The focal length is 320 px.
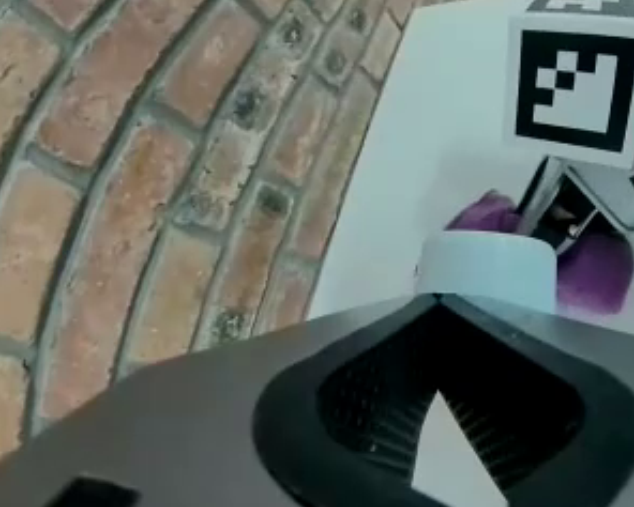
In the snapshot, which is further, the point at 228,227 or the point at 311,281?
the point at 311,281

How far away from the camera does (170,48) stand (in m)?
0.224

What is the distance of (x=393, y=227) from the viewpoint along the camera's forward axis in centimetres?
35.0

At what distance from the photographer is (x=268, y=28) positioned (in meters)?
0.271

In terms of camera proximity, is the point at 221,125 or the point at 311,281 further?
the point at 311,281

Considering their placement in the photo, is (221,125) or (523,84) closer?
(523,84)

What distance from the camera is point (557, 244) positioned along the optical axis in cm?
16.1

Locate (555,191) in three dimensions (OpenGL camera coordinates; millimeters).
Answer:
(122, 26, -136)

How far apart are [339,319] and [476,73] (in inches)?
14.19

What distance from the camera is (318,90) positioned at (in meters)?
0.331

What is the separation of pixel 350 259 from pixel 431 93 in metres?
0.229

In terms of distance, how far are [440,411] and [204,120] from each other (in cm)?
32.4

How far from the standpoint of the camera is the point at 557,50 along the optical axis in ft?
0.279

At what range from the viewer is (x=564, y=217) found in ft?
0.493

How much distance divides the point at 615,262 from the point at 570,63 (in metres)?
0.170

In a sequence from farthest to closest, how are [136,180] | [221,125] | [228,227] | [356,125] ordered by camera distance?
[356,125] → [228,227] → [221,125] → [136,180]

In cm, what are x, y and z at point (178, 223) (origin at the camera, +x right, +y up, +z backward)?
(-11.0, 2.0, -27.2)

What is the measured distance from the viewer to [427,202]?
331mm

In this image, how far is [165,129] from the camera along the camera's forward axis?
245 millimetres

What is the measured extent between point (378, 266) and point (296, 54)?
23.9cm

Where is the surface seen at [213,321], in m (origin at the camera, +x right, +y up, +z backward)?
(-0.092, -0.062, -0.312)

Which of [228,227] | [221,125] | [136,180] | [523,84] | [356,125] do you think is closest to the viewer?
[523,84]

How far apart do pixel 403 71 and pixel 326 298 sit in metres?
0.313
